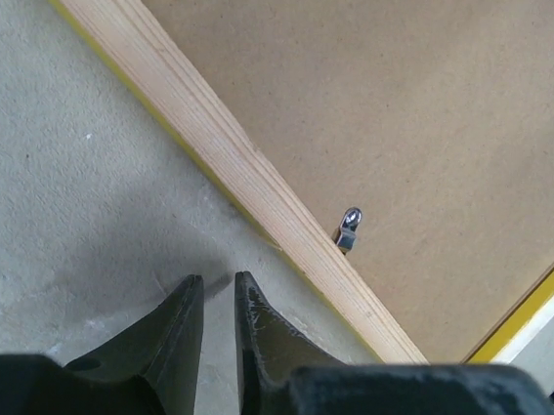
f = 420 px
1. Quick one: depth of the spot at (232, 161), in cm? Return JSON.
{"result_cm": 12.1}
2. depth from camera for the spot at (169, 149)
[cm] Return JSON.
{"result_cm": 12.9}
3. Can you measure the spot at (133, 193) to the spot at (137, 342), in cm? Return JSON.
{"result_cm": 5.8}
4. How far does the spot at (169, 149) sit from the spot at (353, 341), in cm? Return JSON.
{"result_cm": 11.9}
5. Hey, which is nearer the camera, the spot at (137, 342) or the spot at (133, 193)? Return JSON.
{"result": "spot at (137, 342)"}
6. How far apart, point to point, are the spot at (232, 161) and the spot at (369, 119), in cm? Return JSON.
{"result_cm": 5.6}
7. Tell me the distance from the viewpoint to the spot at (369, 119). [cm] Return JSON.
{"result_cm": 15.0}
